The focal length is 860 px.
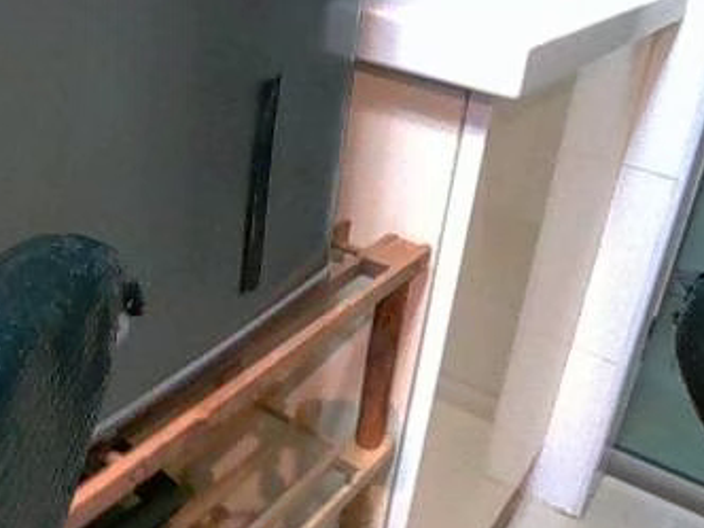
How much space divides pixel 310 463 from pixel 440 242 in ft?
0.672

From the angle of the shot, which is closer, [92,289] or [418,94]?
[92,289]

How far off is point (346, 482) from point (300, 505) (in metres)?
0.042

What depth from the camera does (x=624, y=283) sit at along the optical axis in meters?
1.115

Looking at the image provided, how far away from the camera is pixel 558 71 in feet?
2.029

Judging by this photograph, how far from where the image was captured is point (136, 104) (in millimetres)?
333

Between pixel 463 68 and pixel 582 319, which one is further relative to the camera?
pixel 582 319

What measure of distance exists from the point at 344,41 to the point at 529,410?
68.4 centimetres

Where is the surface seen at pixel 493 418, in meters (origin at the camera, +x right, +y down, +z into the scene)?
(0.144, 0.159, 0.898)

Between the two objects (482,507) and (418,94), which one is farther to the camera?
(482,507)

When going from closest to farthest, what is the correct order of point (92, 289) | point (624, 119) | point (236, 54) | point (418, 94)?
point (92, 289) < point (236, 54) < point (418, 94) < point (624, 119)

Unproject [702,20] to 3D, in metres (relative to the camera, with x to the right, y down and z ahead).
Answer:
(0.402, -0.279, 0.969)

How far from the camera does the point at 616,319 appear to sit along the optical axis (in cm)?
113.9

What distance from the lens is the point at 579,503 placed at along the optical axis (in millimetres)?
1265

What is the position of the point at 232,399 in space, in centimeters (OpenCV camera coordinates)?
(-6.3, 7.0, 45.1)

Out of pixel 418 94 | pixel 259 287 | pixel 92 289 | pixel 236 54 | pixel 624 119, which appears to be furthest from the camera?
pixel 624 119

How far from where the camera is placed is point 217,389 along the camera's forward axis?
1.471 ft

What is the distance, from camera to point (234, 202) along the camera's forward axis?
0.420 meters

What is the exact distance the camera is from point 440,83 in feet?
1.938

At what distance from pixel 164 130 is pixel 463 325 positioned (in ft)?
1.310

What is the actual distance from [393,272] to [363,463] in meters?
0.183

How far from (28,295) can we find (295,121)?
380mm

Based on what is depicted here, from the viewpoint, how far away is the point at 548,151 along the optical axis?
737 millimetres
